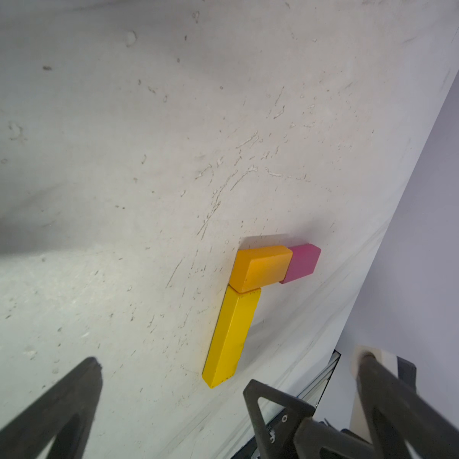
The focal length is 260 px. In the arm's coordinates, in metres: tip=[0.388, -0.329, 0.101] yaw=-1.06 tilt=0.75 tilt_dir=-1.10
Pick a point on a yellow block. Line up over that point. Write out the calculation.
Yellow block: pixel (239, 303)
Where the gripper would land: (138, 270)
Offset right in the image ~ 0.068 m
Offset up in the image ~ -0.060 m
Image right, in the arm's axes = (cos(yaw), sin(yaw)) = (cos(-1.06), sin(-1.06)) = (0.489, -0.872)
Image up, in the arm's axes = (-sin(yaw), cos(yaw)) = (0.872, 0.489)
Move = offset right * image right + offset up * image up = 0.068 * (0.489, -0.872) + (-0.060) * (0.872, 0.489) = (-0.019, -0.089) m
Goal = tip + move = (0.388, -0.329) + (-0.019, -0.089) = (0.369, -0.418) m
Length of the move = sqrt((-0.019)**2 + (-0.089)**2) = 0.091 m
Already lined up (within 0.02 m)? 0.091 >= 0.02, so no
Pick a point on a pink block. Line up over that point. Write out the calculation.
Pink block: pixel (305, 254)
Where the gripper would land: (138, 270)
Offset right in the image ~ 0.158 m
Offset up in the image ~ -0.055 m (measured in the arm's xy plane; from this camera angle, the point appears above the landing spot)
Image right, in the arm's axes = (cos(yaw), sin(yaw)) = (cos(-1.06), sin(-1.06)) = (0.489, -0.872)
Image up, in the arm's axes = (-sin(yaw), cos(yaw)) = (0.872, 0.489)
Move = offset right * image right + offset up * image up = 0.158 * (0.489, -0.872) + (-0.055) * (0.872, 0.489) = (0.029, -0.165) m
Goal = tip + move = (0.388, -0.329) + (0.029, -0.165) = (0.417, -0.494) m
Length of the move = sqrt(0.029**2 + (-0.165)**2) = 0.168 m
Already lined up (within 0.02 m)? 0.168 >= 0.02, so no
